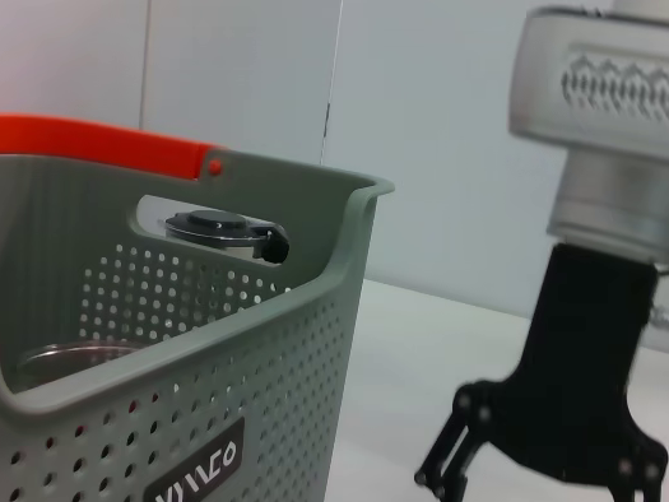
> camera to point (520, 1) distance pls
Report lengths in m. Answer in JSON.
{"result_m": 0.855}
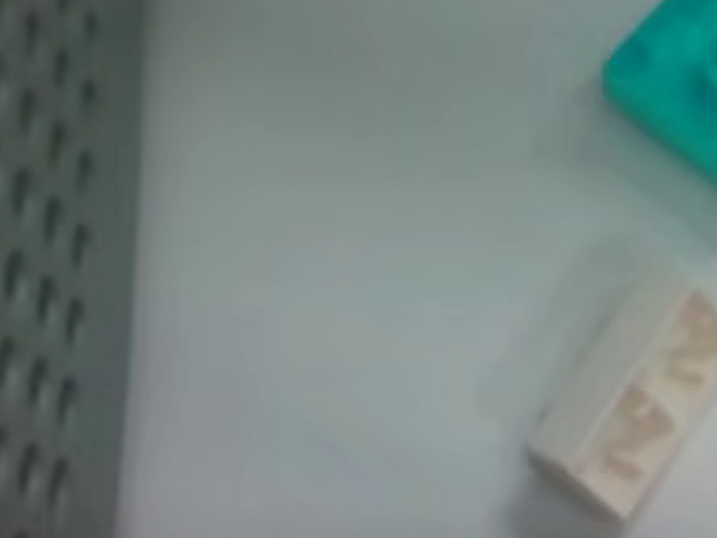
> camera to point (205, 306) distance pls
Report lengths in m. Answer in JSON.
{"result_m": 0.236}
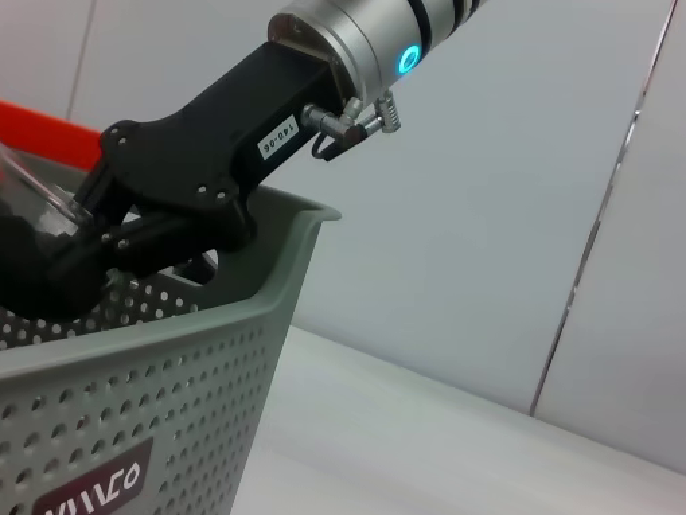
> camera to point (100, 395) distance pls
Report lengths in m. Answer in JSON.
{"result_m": 0.231}
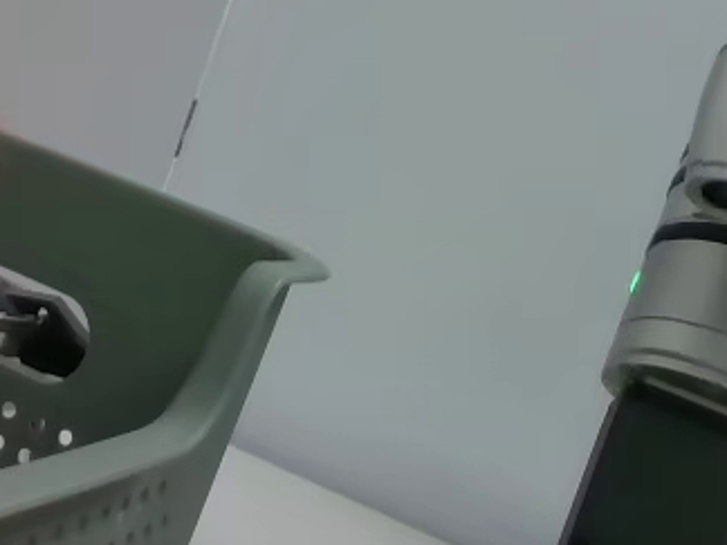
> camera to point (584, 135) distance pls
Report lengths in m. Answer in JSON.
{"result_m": 0.846}
